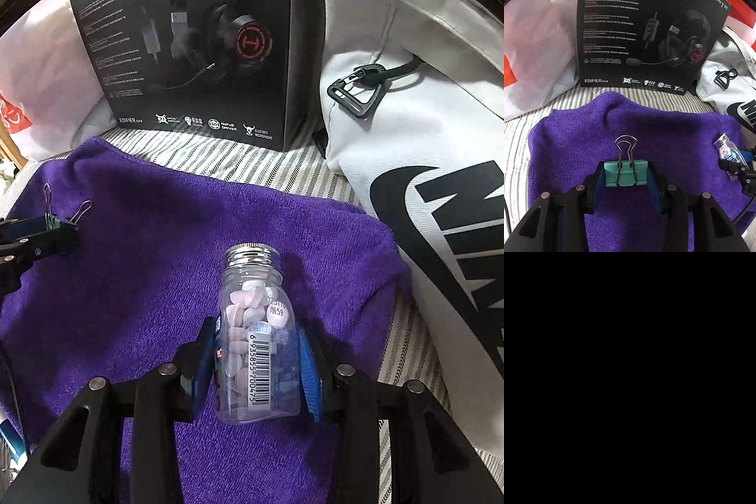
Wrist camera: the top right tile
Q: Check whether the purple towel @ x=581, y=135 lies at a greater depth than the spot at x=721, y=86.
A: No
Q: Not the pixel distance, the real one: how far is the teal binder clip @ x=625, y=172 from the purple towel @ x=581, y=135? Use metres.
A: 0.06 m
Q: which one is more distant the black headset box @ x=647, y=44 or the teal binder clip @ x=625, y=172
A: The black headset box
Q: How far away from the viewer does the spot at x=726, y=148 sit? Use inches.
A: 6 in
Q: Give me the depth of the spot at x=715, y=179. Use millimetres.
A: 134 mm
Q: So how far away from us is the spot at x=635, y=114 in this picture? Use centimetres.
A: 13 cm
